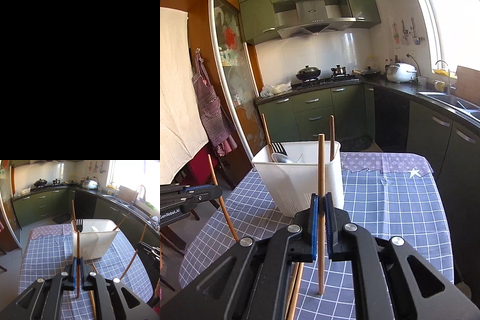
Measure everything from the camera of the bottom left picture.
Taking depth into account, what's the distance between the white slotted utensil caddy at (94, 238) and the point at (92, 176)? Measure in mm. 1929
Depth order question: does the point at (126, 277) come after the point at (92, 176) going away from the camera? No.
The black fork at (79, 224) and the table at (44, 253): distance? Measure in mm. 207
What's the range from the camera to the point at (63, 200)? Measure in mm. 1610
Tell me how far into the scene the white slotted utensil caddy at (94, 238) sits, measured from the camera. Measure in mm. 211
